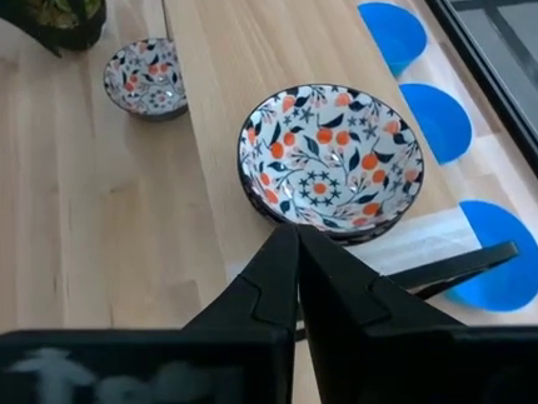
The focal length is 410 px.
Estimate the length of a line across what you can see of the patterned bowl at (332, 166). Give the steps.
Real size ≈ 11.8 cm
Opposite edges: (241, 133), (421, 186)
Size in pixels = √((421 − 241)² + (186 − 133)²) = 188 px
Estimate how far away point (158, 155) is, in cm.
49.8
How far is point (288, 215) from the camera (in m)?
0.278
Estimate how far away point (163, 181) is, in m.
0.482
